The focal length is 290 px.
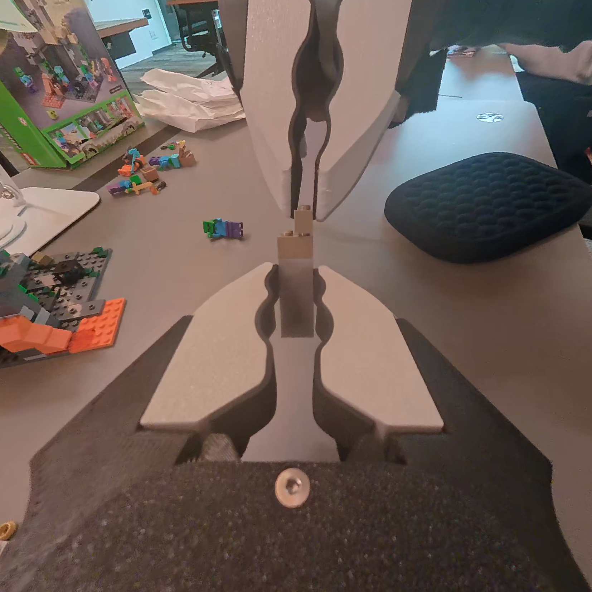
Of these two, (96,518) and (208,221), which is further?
(208,221)

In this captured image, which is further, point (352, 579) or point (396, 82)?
point (396, 82)

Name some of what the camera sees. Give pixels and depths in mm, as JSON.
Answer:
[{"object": "smaller tan brick", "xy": [303, 219], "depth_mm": 124}, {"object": "tabletop", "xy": [437, 317], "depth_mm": 217}]

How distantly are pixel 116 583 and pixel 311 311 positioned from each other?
104 mm

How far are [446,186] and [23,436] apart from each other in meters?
0.399

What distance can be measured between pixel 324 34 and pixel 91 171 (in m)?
0.461

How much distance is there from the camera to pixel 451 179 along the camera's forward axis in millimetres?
295

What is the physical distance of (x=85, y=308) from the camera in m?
0.251

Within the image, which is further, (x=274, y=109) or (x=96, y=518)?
(x=274, y=109)

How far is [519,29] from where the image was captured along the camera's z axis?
0.193 metres

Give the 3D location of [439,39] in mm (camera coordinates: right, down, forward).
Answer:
(99, -177, 192)

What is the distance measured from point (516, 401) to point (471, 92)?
1.882 feet

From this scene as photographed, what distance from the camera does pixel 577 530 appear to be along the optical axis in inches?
5.36

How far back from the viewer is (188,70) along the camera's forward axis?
3.727 metres

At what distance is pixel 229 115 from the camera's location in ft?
1.642

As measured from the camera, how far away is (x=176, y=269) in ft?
0.921

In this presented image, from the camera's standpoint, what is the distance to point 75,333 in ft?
0.767

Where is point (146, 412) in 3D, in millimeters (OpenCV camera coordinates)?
(-33, 26, 65)
